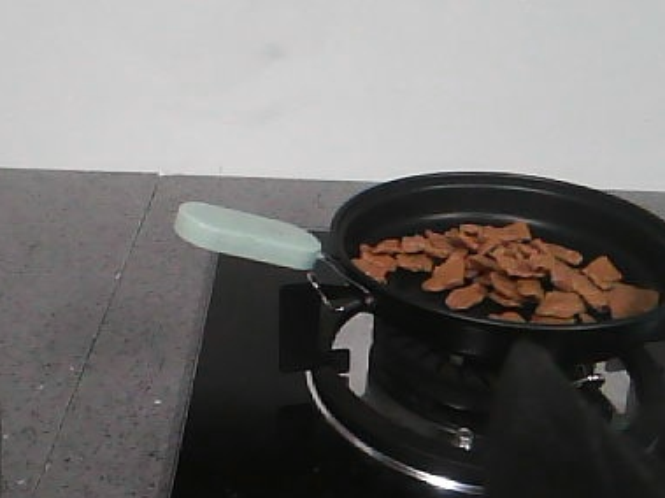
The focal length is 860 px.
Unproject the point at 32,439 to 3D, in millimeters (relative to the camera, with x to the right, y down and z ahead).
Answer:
(-143, 91, 402)

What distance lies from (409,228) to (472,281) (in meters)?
0.07

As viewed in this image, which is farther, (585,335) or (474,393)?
(474,393)

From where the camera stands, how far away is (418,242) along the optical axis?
445mm

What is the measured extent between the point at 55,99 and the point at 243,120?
0.484 ft

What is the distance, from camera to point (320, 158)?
2.268 feet

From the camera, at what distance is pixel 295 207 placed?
65.0 centimetres

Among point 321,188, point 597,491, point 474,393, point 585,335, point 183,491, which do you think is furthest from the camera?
point 321,188

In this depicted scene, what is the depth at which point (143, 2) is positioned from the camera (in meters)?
0.62

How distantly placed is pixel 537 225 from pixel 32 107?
15.83 inches

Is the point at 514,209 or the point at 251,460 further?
the point at 514,209

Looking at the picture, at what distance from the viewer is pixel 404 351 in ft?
1.37

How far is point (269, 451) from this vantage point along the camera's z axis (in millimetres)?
400

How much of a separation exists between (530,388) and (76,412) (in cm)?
35.4

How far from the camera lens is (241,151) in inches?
27.00

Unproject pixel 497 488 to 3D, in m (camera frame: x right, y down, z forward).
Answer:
(0.021, 0.031, 0.113)

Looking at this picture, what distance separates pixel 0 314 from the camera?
1.623ft

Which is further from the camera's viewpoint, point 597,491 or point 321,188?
point 321,188

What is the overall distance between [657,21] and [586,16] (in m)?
0.05

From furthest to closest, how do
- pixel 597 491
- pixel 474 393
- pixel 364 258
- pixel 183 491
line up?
pixel 364 258 → pixel 474 393 → pixel 183 491 → pixel 597 491

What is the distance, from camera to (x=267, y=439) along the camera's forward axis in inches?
16.05

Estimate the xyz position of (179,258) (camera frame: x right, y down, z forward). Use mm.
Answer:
(-102, 6, 568)

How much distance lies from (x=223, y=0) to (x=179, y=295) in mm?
233
